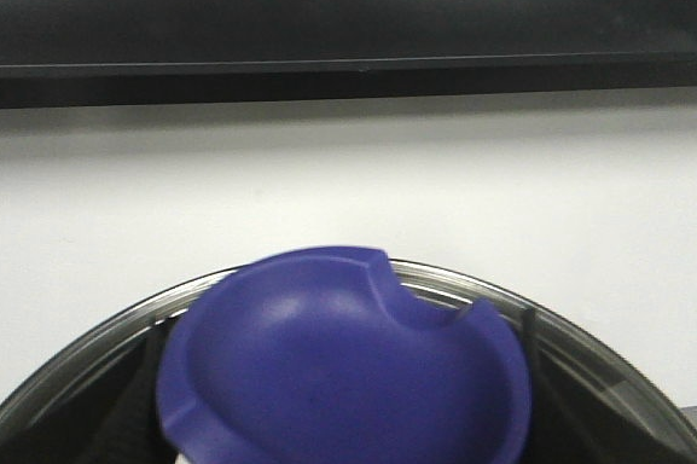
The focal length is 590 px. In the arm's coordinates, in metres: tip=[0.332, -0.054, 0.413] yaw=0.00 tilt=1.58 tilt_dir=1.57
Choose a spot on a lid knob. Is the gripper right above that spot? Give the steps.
Lid knob: at (340, 390)
Spot straight below the gripper: (338, 360)
Offset right in the image ≈ 0.000 m
Offset up in the image ≈ -0.013 m
Image right, in the arm's axes = (cos(yaw), sin(yaw)) = (cos(0.00), sin(0.00)) = (1.000, 0.000)
Image up, in the arm's axes = (-sin(yaw), cos(yaw)) = (0.000, 1.000)
Move = offset right × image right + offset up × image up = 0.000 × (1.000, 0.000) + (-0.013) × (0.000, 1.000) = (0.000, -0.013) m
New position = tip + move = (0.332, -0.054) + (0.000, -0.013) = (0.332, -0.067) m
Length of the move = √(0.000² + (-0.013)²) = 0.013 m
Lined up (within 0.02 m)? 0.013 < 0.02, so yes
